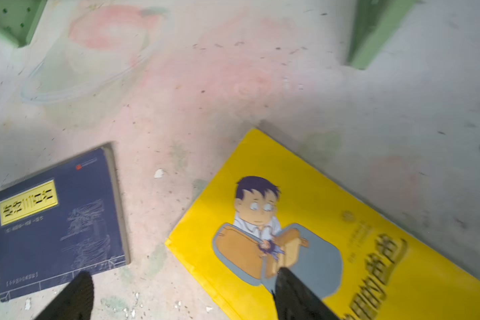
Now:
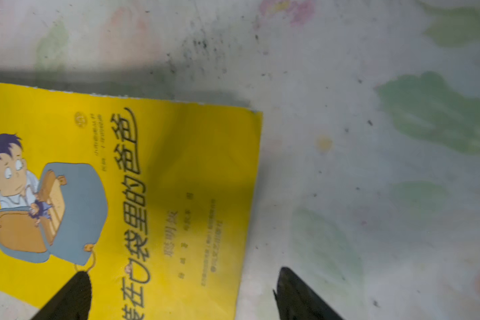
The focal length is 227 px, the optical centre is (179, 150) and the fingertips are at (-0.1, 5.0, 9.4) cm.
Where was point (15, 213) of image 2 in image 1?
[244, 236]
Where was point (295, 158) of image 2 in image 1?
out of view
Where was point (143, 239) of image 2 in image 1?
out of view
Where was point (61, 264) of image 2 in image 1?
[271, 299]
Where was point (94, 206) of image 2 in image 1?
[325, 278]
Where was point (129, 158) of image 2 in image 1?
[380, 268]
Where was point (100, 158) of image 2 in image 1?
[350, 251]
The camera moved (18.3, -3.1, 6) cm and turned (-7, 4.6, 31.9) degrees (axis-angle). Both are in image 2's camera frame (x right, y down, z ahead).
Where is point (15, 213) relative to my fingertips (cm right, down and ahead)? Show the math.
In image 1: (244, 236)
Lens distortion: small
Without the rotation = (244, 236) rotated by (7, -4.6, -31.9) degrees = (250, 166)
Parallax in x = 250 - 15 = 235 px
Pixels from centre = 250 - 179 = 71 px
Depth = (focal length · move right - pixels from centre · move ahead) / parallax = (227 · 18.3 - 71 · 6) / 235 = (4154.1 - 426) / 235 = 3728.1 / 235 = 15.9 cm
Right of the camera ≈ -11.6 cm
Down from the camera ≈ 4.1 cm
Offset = (right, down, depth) - fingertips = (-11.6, 4.1, 15.9) - (-0.1, 5.0, 9.4) = (-11.5, -0.9, 6.5) cm
Between the fingers? no
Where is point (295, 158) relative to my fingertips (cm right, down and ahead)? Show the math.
In image 1: out of view, so can't triangulate
Estimated depth ≈ 12.1 cm
Right of the camera = (x - centre x) · depth / focal length = (295 - 179) · 12.1 / 227 = 6.2 cm
Down from the camera = (y - centre y) · depth / focal length = (158 - 150) · 12.1 / 227 = 0.4 cm
Offset = (right, down, depth) - fingertips = (6.2, 0.4, 12.1) - (-0.1, 5.0, 9.4) = (6.3, -4.6, 2.7) cm
Between the fingers? no
